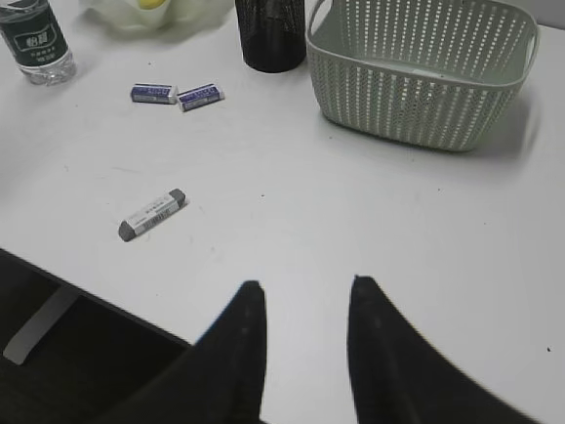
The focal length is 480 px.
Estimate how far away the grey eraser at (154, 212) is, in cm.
40.6
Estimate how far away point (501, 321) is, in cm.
36.1
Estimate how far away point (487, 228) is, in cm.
41.6
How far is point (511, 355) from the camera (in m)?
0.346
